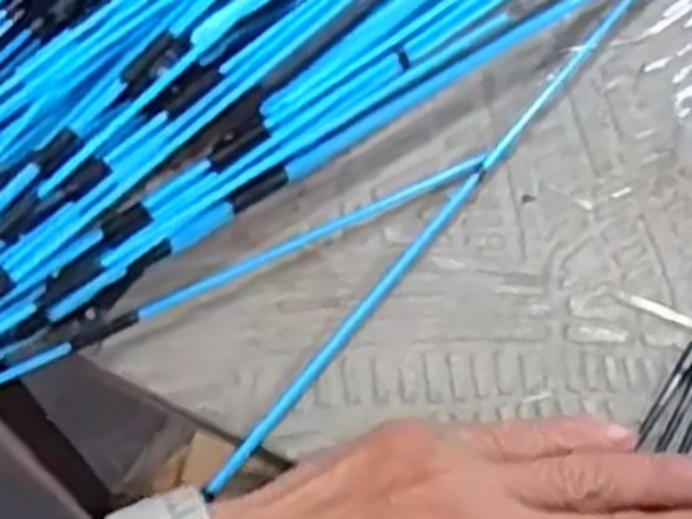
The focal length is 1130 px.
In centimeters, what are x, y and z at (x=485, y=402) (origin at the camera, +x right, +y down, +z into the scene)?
(4.2, 4.3, 34.1)

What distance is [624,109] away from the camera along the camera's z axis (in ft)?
1.276

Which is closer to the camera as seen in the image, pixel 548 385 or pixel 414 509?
pixel 414 509

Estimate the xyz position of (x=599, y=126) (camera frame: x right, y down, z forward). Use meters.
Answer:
(0.088, -0.046, 0.386)

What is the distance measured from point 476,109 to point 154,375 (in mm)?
141

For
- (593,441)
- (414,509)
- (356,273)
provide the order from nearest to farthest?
(414,509), (593,441), (356,273)

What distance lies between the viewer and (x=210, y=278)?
0.357 m

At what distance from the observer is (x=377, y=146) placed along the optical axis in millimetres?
384

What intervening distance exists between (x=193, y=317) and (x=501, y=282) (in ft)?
0.319

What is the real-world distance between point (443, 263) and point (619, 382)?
0.067 meters

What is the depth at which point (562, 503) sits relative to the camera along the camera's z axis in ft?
1.019

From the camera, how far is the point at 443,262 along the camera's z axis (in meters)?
0.362

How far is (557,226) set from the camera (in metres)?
0.370

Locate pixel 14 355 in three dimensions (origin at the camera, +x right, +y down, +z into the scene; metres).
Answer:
(-0.094, 0.027, 0.333)

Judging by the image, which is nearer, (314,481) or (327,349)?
(314,481)

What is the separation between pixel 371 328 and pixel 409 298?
0.016 meters

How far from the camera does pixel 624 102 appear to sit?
0.390 meters

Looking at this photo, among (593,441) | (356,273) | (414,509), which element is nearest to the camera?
(414,509)

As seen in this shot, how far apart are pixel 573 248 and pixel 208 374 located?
4.84 inches

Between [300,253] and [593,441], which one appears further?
[300,253]

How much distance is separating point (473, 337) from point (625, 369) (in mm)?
48

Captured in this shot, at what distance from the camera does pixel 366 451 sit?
314mm

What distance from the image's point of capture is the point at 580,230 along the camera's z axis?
369 mm
